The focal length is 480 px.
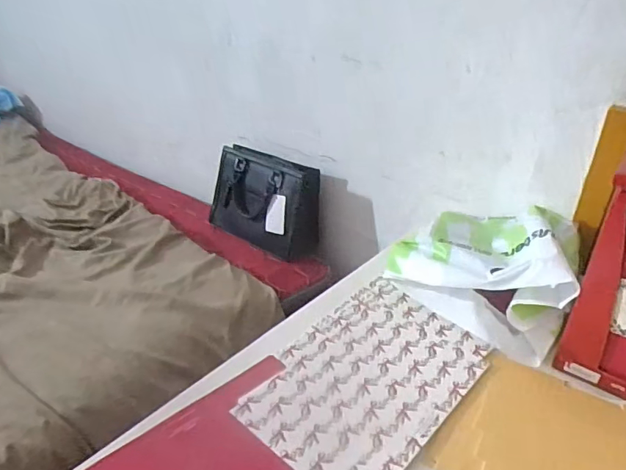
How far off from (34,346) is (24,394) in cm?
8.5

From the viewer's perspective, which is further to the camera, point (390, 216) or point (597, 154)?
point (390, 216)

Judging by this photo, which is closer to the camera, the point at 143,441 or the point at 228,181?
the point at 143,441

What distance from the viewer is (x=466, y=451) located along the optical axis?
18.93 inches

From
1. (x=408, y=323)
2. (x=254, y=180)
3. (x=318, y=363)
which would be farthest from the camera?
(x=254, y=180)

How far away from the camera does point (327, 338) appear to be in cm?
61.7

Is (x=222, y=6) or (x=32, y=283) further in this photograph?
(x=222, y=6)

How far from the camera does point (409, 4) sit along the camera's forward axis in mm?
816

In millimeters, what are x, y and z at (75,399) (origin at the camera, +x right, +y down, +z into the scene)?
(-341, 236, 690)

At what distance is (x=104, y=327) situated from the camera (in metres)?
0.794

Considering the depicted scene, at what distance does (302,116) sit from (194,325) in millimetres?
509

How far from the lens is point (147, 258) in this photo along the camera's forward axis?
96.5 cm

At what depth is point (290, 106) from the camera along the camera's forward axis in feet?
3.492

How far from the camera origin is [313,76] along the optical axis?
3.299 ft

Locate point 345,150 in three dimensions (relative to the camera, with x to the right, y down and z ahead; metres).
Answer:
(0.069, -0.181, 1.027)

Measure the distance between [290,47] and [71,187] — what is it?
2.218 feet

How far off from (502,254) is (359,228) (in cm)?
40.4

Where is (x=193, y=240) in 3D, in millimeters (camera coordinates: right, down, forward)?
(-272, 13, 1090)

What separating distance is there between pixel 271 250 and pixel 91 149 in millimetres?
906

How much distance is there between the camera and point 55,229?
1026 millimetres

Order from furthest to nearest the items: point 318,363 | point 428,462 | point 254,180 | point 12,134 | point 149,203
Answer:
point 12,134 → point 149,203 → point 254,180 → point 318,363 → point 428,462

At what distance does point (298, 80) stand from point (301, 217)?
0.967 feet

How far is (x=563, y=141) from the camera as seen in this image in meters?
0.738
